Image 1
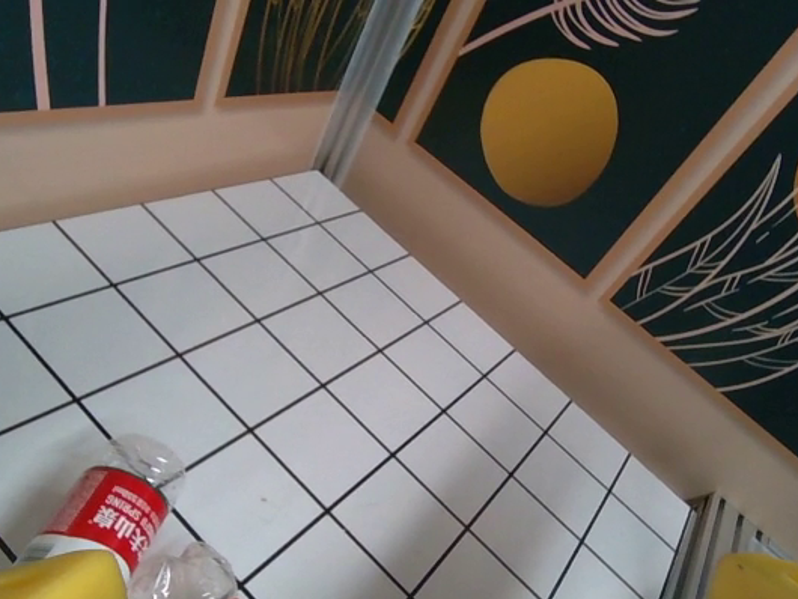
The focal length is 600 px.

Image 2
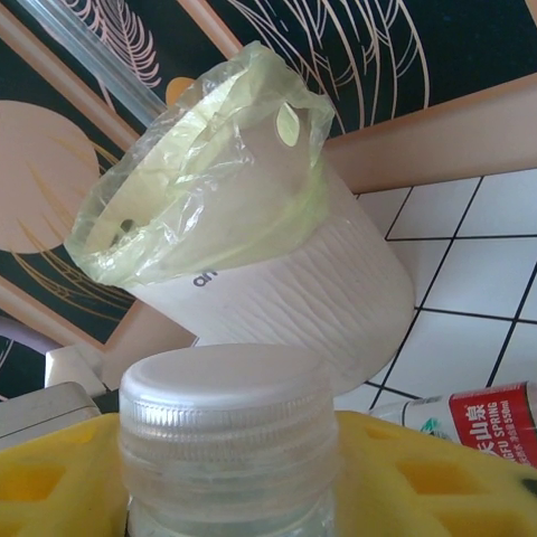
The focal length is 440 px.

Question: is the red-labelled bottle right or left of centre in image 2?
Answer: right

